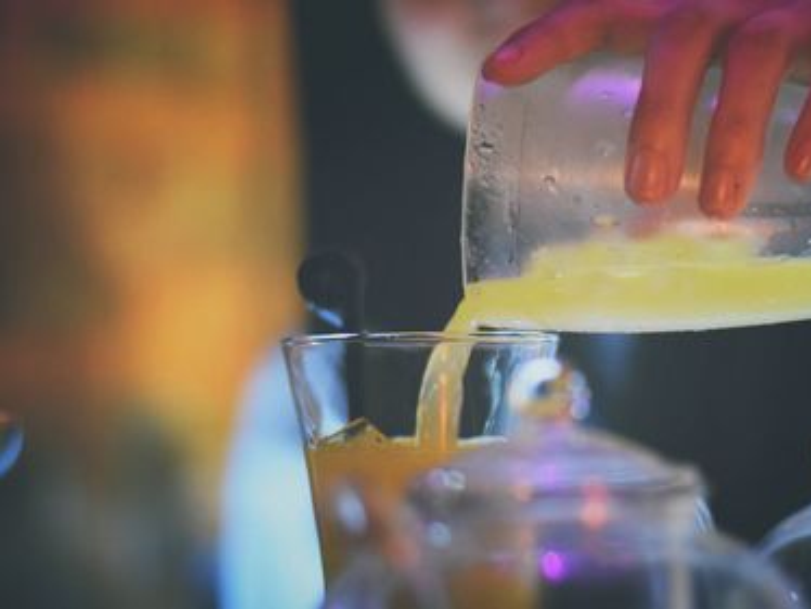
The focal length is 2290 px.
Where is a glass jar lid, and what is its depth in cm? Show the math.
Position in the image: (551, 458)
Endpoints: (415, 484), (692, 469)
Span in the image = sqrt((692 - 415)^2 + (484 - 469)^2) = 277 px
Physical span: about 7.2 cm
Depth = focal length * physical span / span in the image = 2290 * 7.2 / 277 = 59.5 cm
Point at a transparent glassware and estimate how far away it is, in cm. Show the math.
Position in the image: (558, 525)
Endpoints: (358, 555), (779, 577)
Span in the image = sqrt((779 - 358)^2 + (577 - 555)^2) = 422 px
Physical span: about 10.9 cm
Depth = focal length * physical span / span in the image = 2290 * 10.9 / 422 = 59.1 cm
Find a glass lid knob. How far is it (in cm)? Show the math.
Position in the image: (549, 393)
Endpoints: (510, 386), (588, 399)
Span in the image = sqrt((588 - 510)^2 + (399 - 386)^2) = 79 px
Physical span: about 2.1 cm
Depth = focal length * physical span / span in the image = 2290 * 2.1 / 79 = 60.9 cm
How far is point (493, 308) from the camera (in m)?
0.882
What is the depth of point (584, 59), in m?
0.900
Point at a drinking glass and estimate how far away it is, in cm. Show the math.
Position in the image: (393, 417)
Endpoints: (311, 486), (541, 332)
Span in the image = sqrt((541 - 311)^2 + (486 - 332)^2) = 277 px
Physical span: about 9.8 cm
Depth = focal length * physical span / span in the image = 2290 * 9.8 / 277 = 81.0 cm
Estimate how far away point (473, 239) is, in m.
0.903
